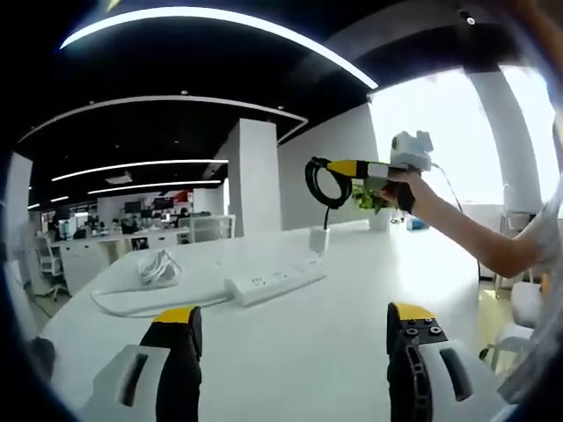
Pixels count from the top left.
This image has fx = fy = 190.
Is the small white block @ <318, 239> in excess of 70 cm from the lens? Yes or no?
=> No
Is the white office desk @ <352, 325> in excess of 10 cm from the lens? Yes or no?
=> Yes
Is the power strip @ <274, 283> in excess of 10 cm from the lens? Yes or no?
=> Yes
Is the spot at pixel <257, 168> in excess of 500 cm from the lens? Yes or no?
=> No
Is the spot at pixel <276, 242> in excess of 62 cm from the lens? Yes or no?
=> Yes
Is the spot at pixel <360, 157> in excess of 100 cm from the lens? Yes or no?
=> Yes
